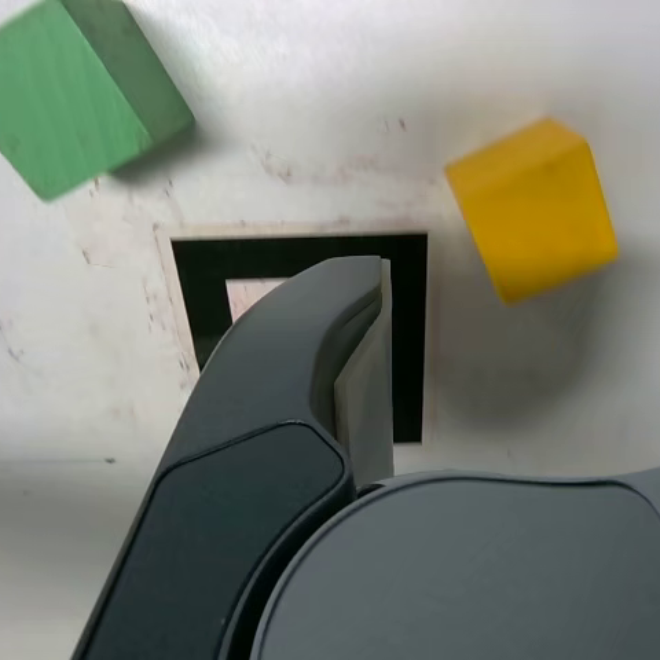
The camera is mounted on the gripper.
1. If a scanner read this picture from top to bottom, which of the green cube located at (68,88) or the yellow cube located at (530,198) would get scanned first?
The green cube
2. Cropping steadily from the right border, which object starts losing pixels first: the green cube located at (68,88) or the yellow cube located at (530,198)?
The yellow cube
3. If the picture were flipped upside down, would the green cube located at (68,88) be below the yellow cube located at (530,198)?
Yes
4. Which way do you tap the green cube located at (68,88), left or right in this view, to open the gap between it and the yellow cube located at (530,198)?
Left
